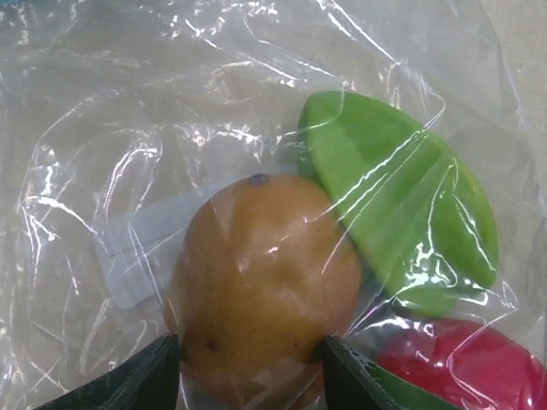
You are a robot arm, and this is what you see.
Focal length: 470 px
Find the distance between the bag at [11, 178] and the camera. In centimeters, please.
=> The depth is 18 centimeters.
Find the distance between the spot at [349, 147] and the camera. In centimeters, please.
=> The depth is 16 centimeters.
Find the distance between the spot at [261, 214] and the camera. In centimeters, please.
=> The depth is 14 centimeters.
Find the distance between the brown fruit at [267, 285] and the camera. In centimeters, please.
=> The depth is 13 centimeters.
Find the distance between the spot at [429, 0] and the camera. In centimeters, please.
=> The depth is 22 centimeters.
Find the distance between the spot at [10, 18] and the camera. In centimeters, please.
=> The depth is 18 centimeters.
